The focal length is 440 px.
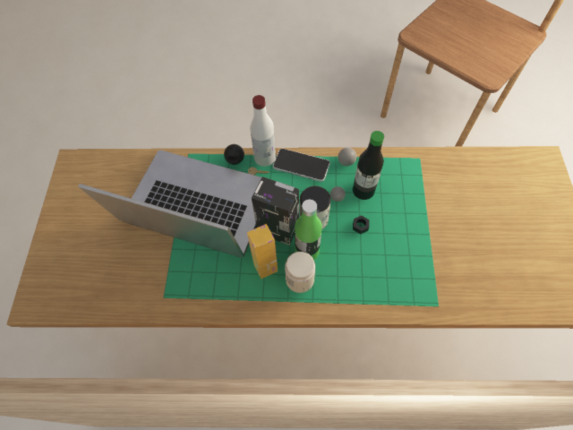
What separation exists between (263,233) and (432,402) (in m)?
0.442

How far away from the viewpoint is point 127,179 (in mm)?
1217

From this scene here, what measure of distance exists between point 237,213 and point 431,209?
0.506 m

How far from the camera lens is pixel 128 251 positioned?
111.6 cm

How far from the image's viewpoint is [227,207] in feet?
3.783

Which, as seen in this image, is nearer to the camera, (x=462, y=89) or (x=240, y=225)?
(x=240, y=225)

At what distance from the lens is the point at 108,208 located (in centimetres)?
105.2

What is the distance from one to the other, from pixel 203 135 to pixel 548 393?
5.835 ft

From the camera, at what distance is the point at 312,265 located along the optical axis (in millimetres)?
978

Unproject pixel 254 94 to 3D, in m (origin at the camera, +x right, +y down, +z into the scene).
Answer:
(-0.158, -0.600, 2.204)

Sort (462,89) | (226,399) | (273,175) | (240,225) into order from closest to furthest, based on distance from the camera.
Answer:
(226,399) → (240,225) → (273,175) → (462,89)

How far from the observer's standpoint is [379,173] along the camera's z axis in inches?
42.23

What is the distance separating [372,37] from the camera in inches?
93.65

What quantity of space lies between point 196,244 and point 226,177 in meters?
0.202

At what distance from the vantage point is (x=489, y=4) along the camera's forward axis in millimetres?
1797

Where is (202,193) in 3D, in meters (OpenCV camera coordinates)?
(-0.222, -0.058, 1.176)

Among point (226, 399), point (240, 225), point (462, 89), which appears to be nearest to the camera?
point (226, 399)

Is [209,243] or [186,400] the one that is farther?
[209,243]

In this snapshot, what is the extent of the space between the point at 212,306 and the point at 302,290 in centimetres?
21.5

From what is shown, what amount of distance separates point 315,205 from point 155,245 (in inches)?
18.12

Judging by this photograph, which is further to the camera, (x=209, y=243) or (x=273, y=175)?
(x=273, y=175)

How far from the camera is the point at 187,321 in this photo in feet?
3.379

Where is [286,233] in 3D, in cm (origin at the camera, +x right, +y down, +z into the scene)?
(-0.1, 4.4, 105.7)
